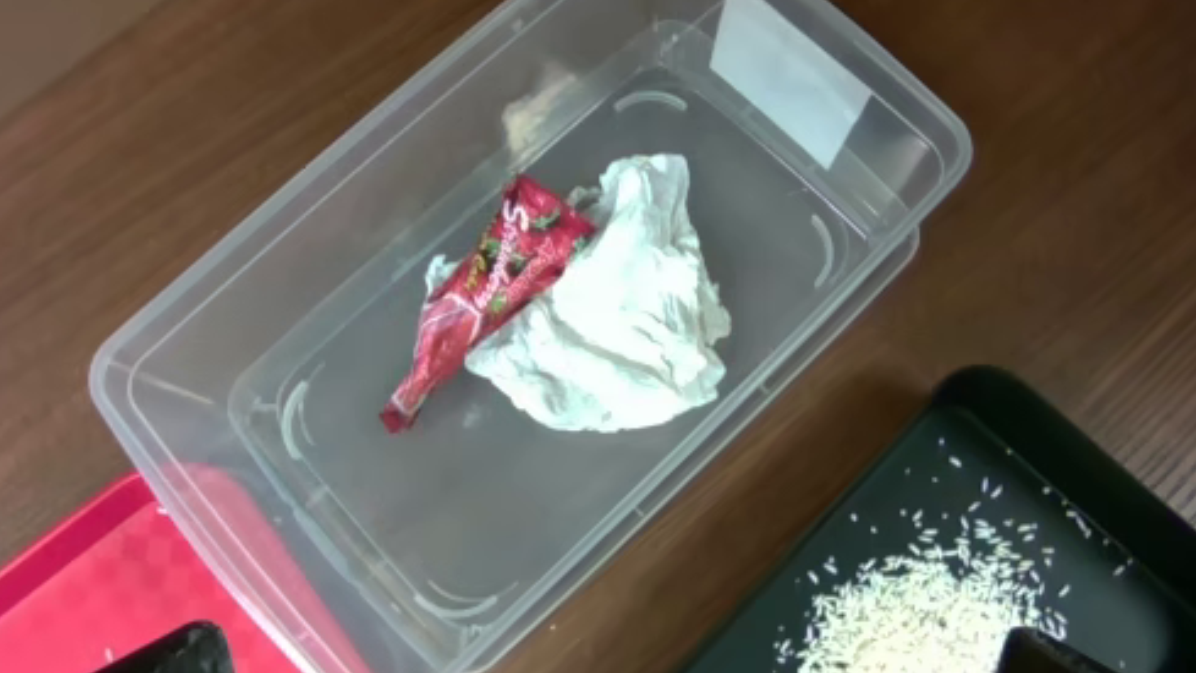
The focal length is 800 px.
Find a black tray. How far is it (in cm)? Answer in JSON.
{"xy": [1182, 622], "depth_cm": 36.1}
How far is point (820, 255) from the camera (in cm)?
41.0
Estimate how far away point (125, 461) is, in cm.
39.9
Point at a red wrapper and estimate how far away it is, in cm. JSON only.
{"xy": [534, 236], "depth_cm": 37.8}
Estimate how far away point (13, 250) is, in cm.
43.3
